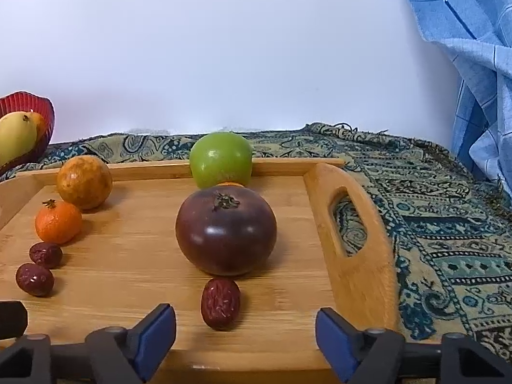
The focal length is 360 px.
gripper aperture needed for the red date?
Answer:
0.8 in
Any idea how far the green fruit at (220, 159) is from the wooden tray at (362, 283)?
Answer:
6.4 in
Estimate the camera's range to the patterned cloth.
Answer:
11.8 in
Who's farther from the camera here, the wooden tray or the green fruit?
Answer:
the green fruit
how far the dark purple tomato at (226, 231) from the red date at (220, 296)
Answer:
1.6 in
